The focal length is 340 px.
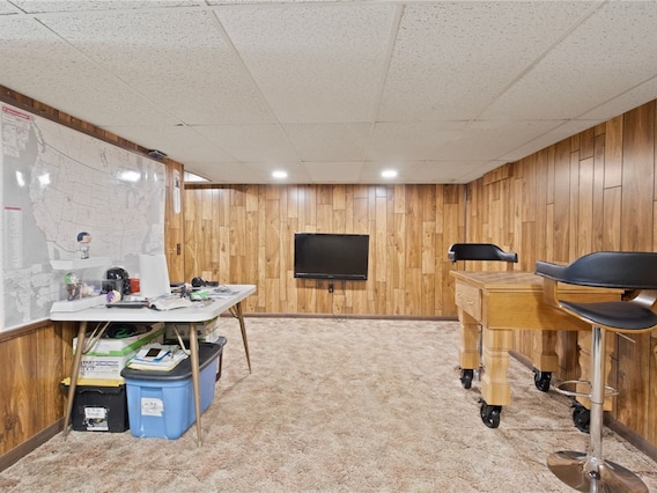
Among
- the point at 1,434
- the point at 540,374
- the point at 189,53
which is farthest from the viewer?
the point at 540,374

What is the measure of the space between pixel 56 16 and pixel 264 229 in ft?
13.2

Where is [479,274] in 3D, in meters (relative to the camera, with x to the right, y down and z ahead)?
(1.18, 0.22, 2.65)

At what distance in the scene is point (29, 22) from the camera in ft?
4.12

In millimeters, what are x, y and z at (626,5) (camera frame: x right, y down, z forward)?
(1043, -845, 1192)

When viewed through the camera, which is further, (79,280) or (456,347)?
(456,347)

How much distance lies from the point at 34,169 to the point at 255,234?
3325mm

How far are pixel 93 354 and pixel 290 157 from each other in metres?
2.38

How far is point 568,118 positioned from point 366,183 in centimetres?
296

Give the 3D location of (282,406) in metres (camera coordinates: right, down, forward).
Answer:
(-0.34, 1.19, 2.49)

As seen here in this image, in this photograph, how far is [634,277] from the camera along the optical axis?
1.44 metres

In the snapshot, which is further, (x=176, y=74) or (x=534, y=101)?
(x=534, y=101)

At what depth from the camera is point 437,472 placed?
1.80 m

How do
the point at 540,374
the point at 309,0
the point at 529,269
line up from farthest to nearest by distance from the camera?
the point at 529,269 → the point at 540,374 → the point at 309,0

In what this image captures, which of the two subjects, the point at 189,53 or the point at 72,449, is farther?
the point at 72,449

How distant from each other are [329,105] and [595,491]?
2470 mm

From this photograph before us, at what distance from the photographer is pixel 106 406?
2.13 m

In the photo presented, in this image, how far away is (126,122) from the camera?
235cm

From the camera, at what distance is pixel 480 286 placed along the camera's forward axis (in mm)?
2194

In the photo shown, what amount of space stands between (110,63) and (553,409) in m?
3.51

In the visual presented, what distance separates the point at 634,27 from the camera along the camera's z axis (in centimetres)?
131

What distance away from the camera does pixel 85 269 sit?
7.52 ft

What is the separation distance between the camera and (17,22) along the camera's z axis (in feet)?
4.13
